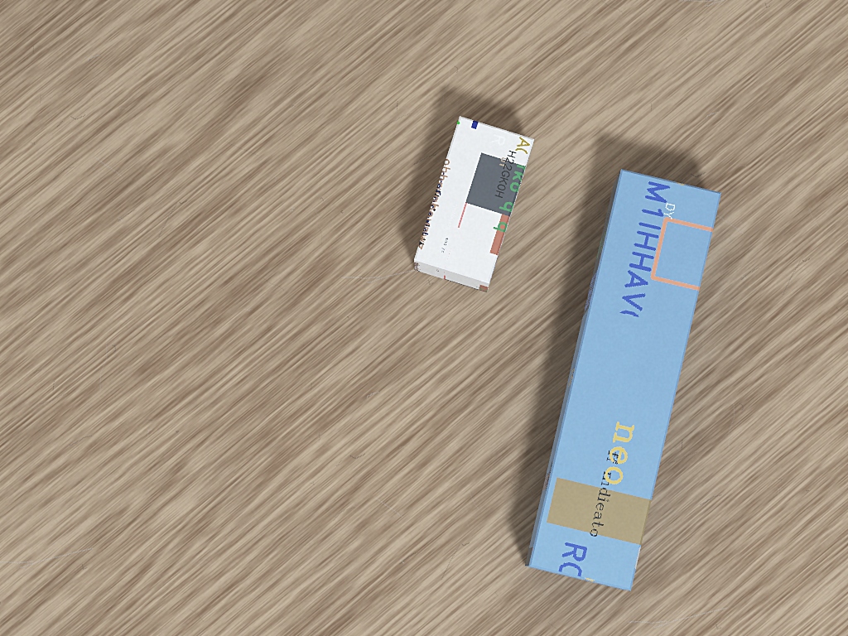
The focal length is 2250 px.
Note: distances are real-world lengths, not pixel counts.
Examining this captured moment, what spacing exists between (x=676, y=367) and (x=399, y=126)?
167 millimetres

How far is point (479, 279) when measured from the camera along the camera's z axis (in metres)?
0.964

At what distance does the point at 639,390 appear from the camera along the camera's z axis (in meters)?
0.953

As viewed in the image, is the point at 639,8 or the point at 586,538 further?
the point at 639,8

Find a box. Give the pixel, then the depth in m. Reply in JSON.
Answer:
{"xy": [623, 380], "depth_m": 0.954}

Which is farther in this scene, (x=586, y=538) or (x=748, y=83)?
(x=748, y=83)

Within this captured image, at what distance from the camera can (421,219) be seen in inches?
39.39

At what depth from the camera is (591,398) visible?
0.953 meters

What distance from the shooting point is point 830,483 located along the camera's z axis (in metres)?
0.988

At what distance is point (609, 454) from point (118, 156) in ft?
0.840

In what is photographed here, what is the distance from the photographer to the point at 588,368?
95.4 cm

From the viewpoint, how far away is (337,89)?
3.303ft

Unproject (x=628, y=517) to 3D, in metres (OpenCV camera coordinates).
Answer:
(0.086, 0.084, 0.948)

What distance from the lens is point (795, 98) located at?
100.7 centimetres

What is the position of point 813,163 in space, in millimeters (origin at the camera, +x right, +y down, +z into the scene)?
(174, -69, 1003)

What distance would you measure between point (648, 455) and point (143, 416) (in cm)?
22.3

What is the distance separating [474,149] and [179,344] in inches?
6.18
